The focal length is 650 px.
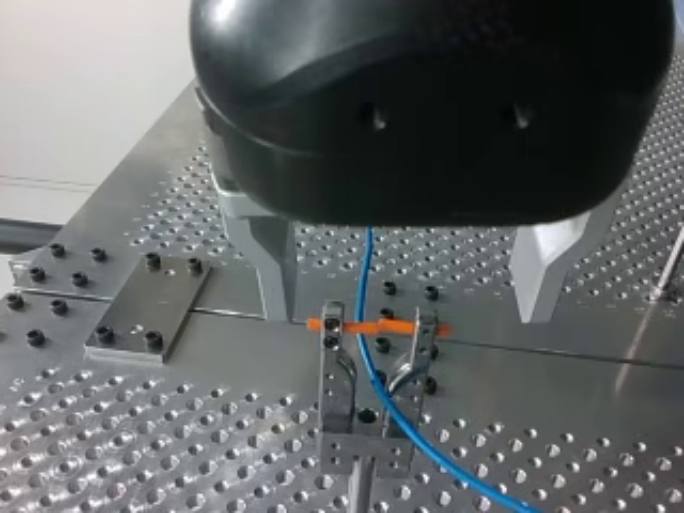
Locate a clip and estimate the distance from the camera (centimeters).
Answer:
(330, 358), 19.0 centimeters

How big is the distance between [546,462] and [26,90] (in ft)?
5.61

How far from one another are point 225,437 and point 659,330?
0.30 metres

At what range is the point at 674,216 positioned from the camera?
560mm

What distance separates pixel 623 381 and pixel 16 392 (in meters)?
0.36

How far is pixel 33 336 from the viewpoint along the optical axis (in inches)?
15.94

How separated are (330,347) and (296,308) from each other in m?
0.25

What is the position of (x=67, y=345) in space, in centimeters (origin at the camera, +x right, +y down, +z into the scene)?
(-16.9, 5.5, 40.3)

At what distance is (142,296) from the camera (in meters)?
0.44

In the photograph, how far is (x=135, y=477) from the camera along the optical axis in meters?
0.33

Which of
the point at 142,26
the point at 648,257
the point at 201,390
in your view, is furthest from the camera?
the point at 142,26

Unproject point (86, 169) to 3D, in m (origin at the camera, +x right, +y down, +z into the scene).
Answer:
(-0.699, -0.236, 1.811)

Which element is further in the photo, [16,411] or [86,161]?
[86,161]

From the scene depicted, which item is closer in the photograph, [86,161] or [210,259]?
[210,259]

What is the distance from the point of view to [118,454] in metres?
0.34

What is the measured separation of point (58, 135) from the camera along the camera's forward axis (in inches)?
69.18

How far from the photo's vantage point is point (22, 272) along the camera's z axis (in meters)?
0.49

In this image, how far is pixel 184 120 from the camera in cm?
67.6
